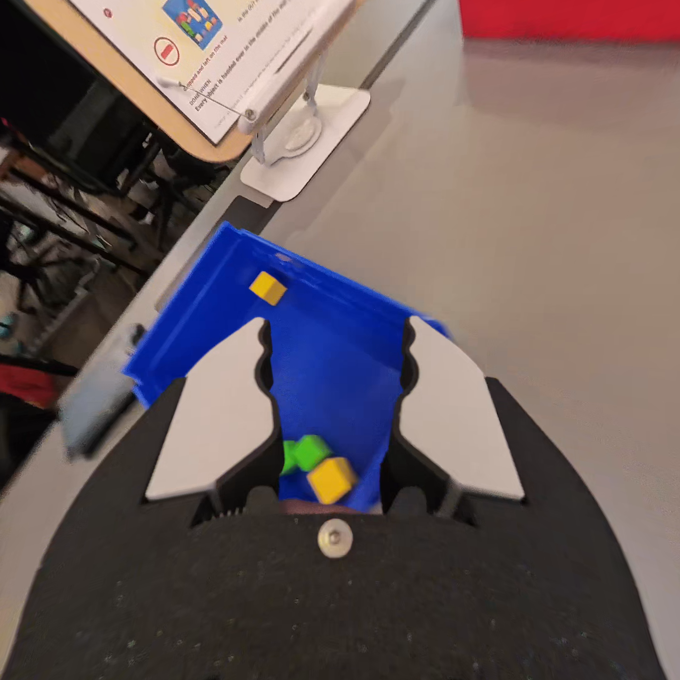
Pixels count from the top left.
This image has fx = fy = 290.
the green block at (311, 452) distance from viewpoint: 284 millimeters
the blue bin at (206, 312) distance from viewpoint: 362 millimeters
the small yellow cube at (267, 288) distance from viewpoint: 371 millimeters
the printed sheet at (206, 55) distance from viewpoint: 305 millimeters
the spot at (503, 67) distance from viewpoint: 371 millimeters
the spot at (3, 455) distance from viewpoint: 711 millimeters
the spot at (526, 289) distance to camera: 277 millimeters
